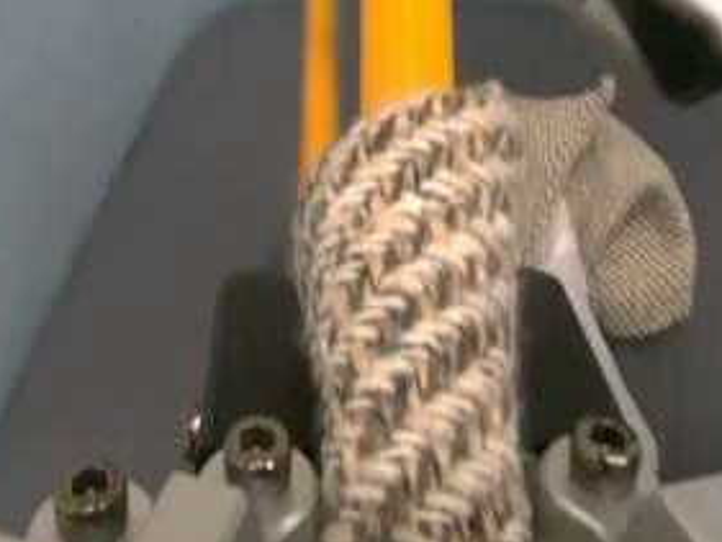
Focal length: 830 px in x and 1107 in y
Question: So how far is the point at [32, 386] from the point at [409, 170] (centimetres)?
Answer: 55.3cm

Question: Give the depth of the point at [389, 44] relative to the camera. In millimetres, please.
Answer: 118mm

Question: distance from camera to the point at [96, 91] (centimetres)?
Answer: 66.7cm

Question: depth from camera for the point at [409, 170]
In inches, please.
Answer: 4.2in

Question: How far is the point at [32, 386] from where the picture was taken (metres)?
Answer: 0.595m

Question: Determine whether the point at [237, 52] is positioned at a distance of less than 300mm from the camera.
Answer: no

